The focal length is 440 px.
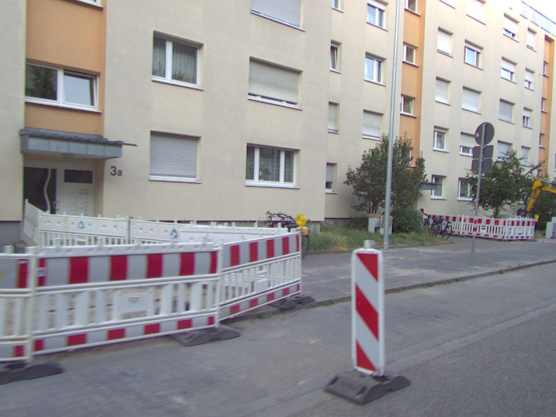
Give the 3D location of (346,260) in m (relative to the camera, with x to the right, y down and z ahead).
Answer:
(1.77, 1.32, 11.76)

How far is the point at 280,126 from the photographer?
15532 millimetres

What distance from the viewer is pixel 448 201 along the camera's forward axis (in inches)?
1103

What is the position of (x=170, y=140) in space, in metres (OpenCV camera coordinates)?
(-3.23, -1.97, 12.85)

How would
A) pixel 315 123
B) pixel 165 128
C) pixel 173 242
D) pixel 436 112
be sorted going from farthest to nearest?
pixel 436 112, pixel 315 123, pixel 165 128, pixel 173 242

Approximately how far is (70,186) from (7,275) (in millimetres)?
8760

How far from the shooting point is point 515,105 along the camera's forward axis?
1331 inches

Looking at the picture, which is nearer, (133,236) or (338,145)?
(133,236)

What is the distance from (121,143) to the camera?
415 inches

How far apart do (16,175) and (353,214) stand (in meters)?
15.9

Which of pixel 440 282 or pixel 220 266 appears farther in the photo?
pixel 440 282

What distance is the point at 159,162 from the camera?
41.5 ft

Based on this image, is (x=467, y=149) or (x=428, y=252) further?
(x=467, y=149)

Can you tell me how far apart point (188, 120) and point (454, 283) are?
8271 mm

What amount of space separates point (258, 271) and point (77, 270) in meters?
2.62

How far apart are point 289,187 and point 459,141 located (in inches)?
663

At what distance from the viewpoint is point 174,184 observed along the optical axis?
12841 millimetres

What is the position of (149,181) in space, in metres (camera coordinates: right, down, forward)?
(-3.70, -0.75, 12.26)

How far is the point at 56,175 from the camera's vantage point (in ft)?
36.7

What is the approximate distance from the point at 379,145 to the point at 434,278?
11212 millimetres

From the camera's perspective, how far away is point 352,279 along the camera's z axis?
9.01 meters

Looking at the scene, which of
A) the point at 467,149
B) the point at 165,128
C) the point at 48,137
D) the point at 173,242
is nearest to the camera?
the point at 173,242

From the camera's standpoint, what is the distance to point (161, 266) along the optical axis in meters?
4.51
